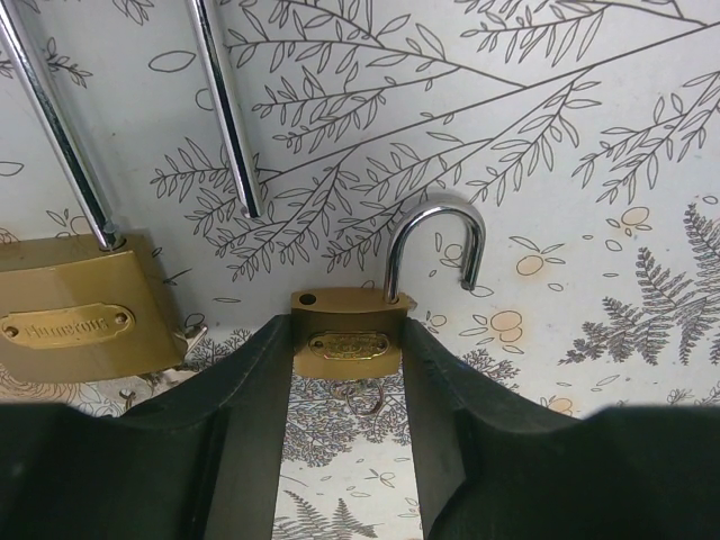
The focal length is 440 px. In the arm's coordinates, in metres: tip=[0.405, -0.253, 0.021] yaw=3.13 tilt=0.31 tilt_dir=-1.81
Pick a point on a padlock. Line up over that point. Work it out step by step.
Padlock: at (345, 326)
Spot straight below the gripper: (347, 327)
Error right in the image: about -0.001 m
Error up in the image: about 0.009 m
Image right, in the arm's axes = (cos(yaw), sin(yaw)) = (cos(3.13), sin(3.13)) = (-1.000, 0.012)
Image up, in the arm's axes = (-sin(yaw), cos(yaw)) = (-0.012, -1.000)
Move = error right * image right + error up * image up = -0.001 * (-1.000, 0.012) + 0.009 * (-0.012, -1.000) = (0.001, -0.009) m
Target = tip + move = (0.405, -0.253) + (0.001, -0.009) = (0.406, -0.262) m
Length of the move = sqrt(0.001^2 + (-0.009)^2) = 0.009 m
Already lined up (within 0.02 m)? 0.009 < 0.02, so yes
